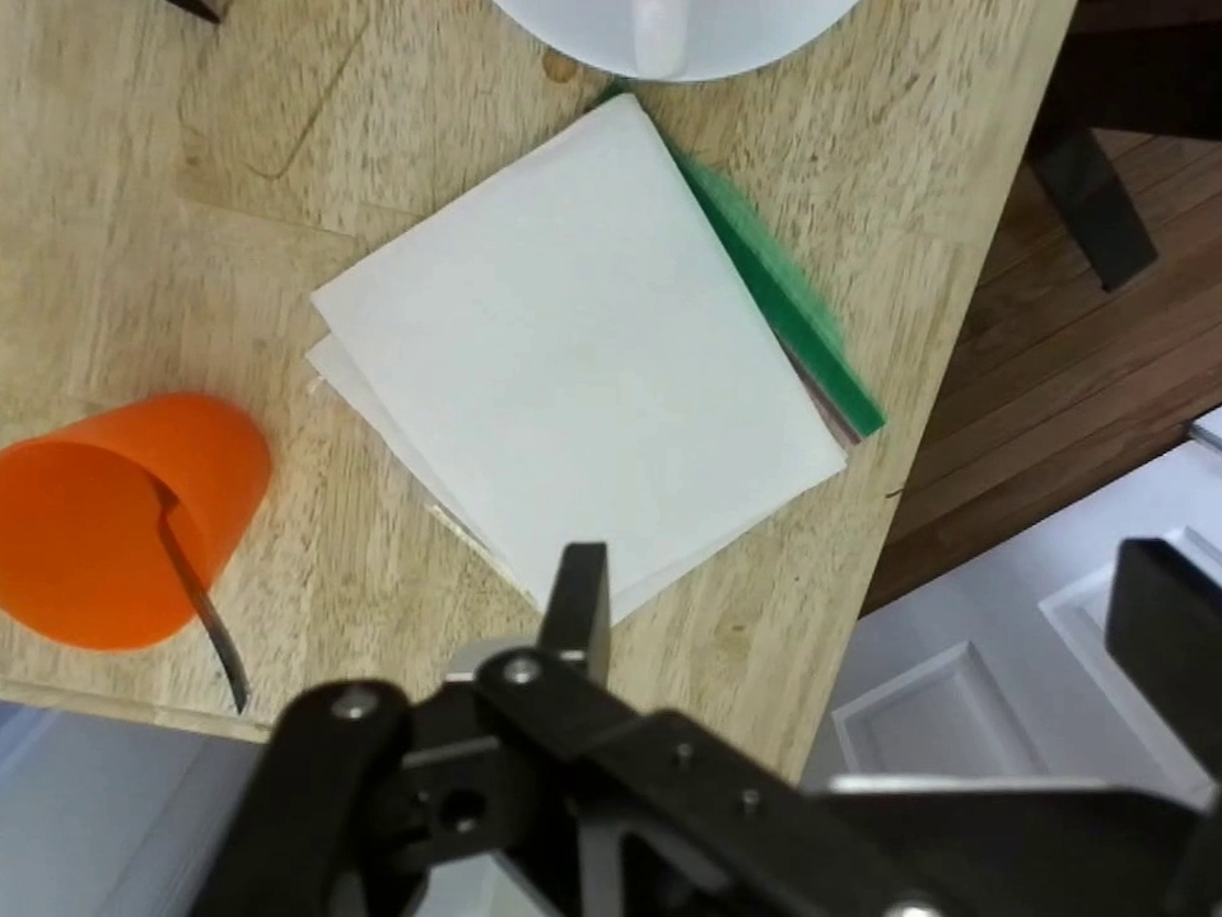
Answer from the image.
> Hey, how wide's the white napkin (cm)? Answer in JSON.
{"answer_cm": 15}
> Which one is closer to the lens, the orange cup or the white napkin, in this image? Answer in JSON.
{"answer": "orange cup"}
